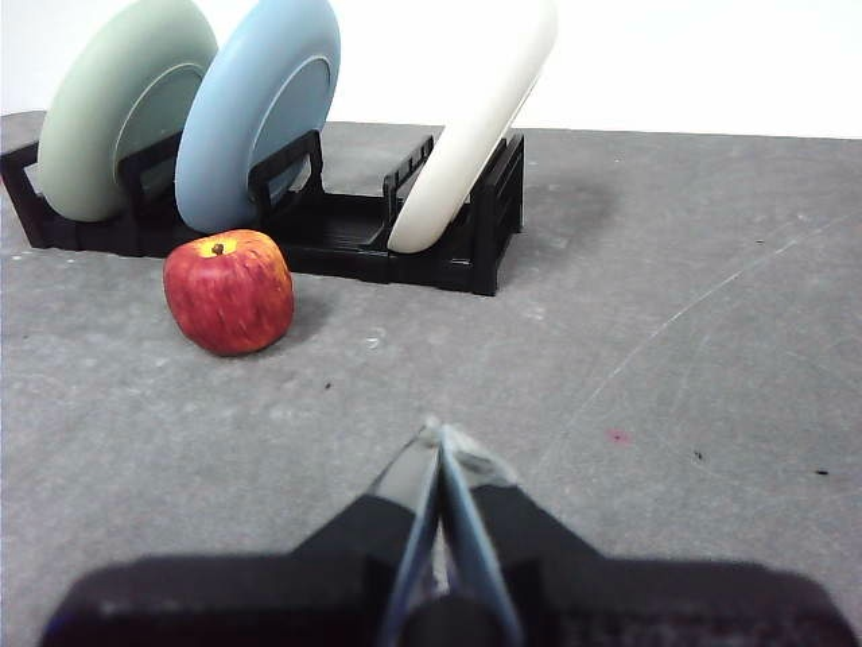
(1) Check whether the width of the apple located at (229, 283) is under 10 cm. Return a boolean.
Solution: true
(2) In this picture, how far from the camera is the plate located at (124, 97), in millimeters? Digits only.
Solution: 417
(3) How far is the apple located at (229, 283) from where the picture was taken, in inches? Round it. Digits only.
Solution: 13
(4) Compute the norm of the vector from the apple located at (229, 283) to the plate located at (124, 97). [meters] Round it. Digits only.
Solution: 0.18
